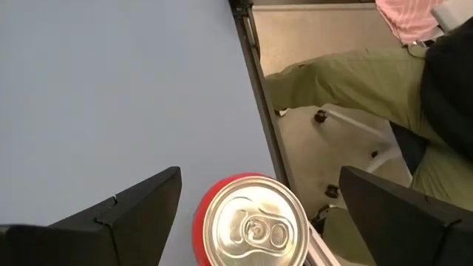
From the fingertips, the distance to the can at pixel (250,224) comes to 0.029 m.
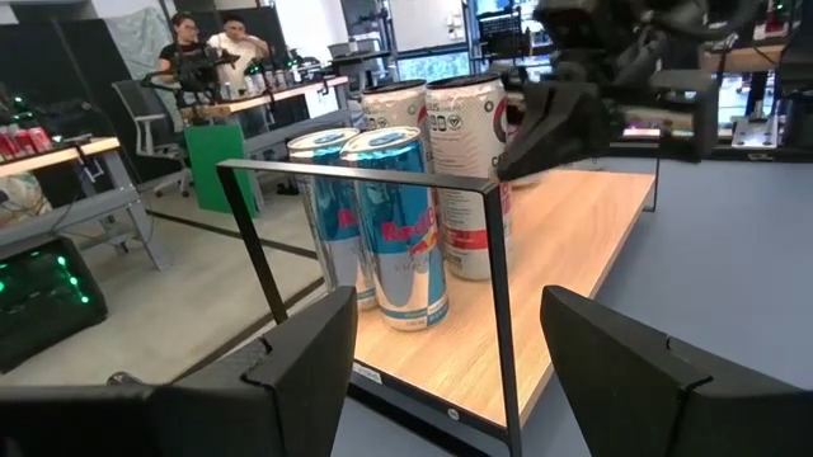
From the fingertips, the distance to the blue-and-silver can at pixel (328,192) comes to 0.197 m.
